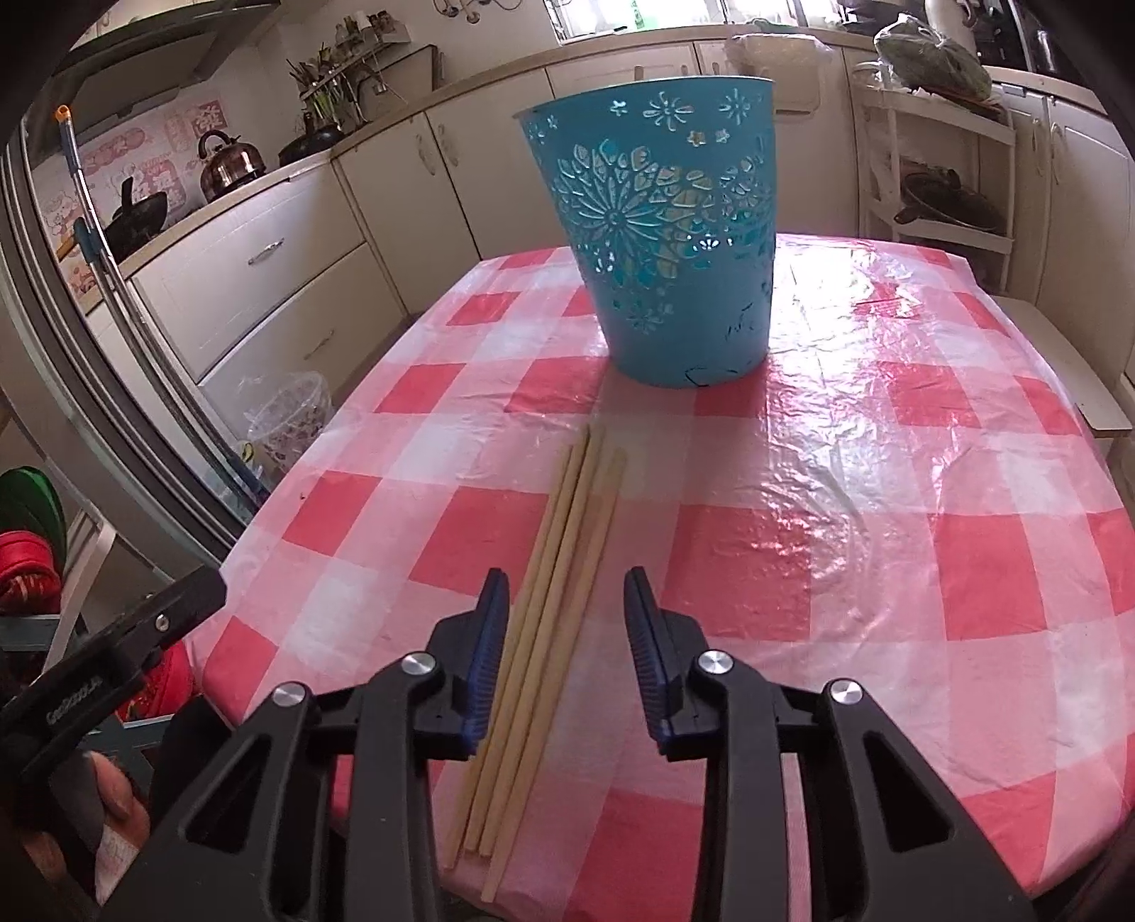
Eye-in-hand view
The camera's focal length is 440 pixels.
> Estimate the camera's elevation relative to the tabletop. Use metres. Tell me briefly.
It's 0.142m up.
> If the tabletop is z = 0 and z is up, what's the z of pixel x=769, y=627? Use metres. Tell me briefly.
It's 0.000m up.
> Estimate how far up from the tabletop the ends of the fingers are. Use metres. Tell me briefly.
The drop is 0.027m.
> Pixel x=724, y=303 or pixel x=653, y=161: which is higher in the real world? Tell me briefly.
Pixel x=653, y=161 is higher.
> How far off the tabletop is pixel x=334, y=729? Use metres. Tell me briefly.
Its height is 0.077m.
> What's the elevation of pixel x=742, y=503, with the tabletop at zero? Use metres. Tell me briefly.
Its height is 0.000m.
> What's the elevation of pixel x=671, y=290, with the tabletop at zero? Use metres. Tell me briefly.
Its height is 0.060m.
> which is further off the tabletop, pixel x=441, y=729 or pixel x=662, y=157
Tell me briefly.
Pixel x=662, y=157 is higher.
